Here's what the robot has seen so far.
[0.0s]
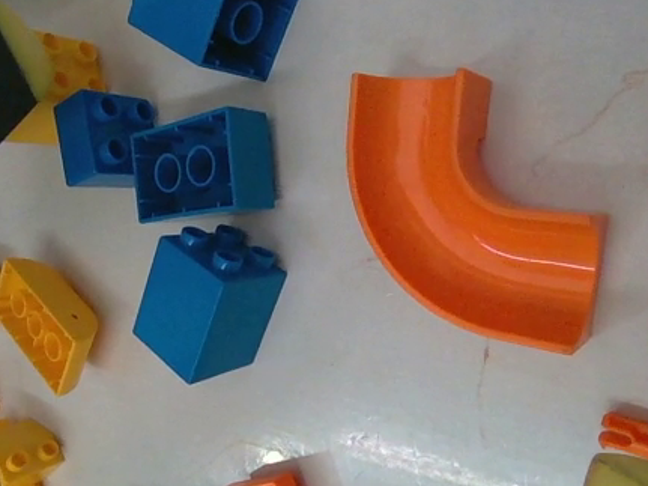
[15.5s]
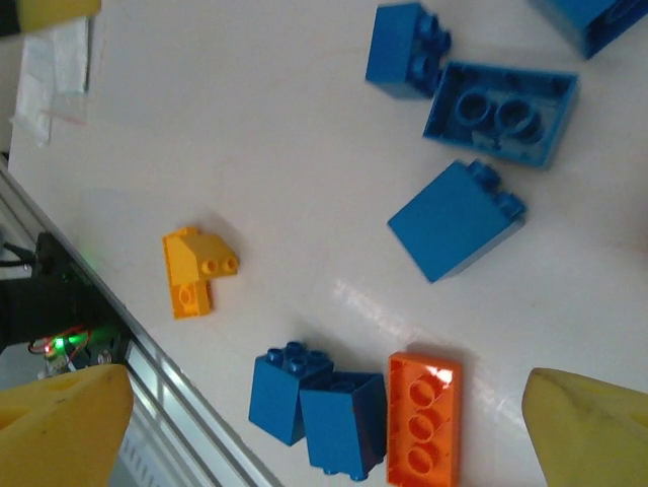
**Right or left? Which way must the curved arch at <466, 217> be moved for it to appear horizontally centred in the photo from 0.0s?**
left

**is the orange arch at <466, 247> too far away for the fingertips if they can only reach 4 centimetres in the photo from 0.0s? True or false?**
true

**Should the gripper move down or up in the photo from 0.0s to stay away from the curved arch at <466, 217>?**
down

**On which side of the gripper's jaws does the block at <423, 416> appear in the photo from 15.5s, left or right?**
right

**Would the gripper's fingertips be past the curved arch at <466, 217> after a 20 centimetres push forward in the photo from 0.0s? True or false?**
true

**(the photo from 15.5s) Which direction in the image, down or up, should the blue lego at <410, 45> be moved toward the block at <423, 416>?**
down

